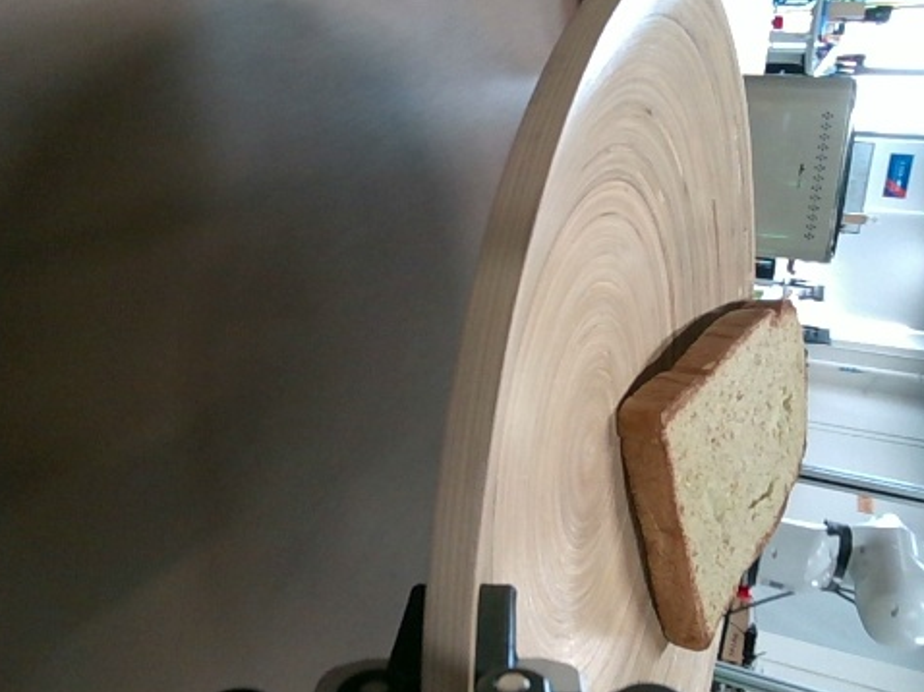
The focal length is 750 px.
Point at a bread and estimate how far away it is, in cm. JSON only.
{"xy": [712, 432], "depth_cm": 29.4}
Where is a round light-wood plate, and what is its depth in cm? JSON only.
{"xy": [617, 240], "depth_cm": 24.1}
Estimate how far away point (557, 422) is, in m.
0.219
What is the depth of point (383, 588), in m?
0.314
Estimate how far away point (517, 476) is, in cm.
19.1
